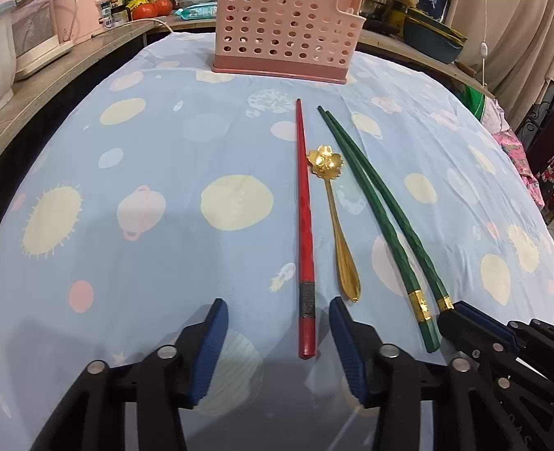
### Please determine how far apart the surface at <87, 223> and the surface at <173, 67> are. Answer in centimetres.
Around 25.3 cm.

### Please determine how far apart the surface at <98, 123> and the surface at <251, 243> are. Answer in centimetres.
Around 21.5 cm.

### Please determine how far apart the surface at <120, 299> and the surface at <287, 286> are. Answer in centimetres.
Around 9.4 cm.

